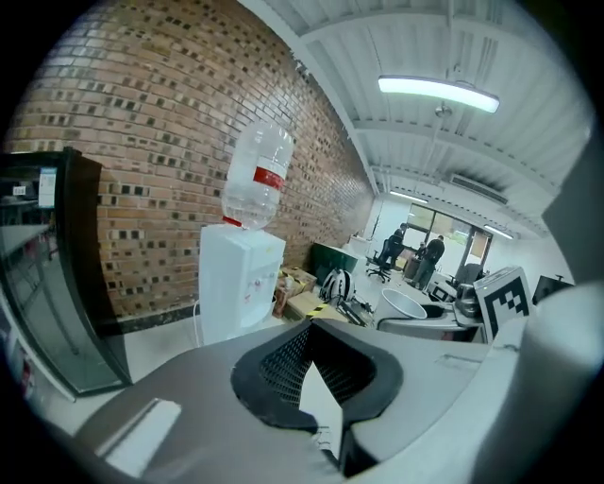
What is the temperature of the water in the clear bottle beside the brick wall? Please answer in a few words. The photo cannot show its temperature.
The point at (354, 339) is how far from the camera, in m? 0.07 meters
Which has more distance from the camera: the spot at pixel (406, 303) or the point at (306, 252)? the point at (306, 252)
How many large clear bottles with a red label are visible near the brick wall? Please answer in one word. One
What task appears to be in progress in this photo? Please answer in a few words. Unclear; possibly handling something in an office.
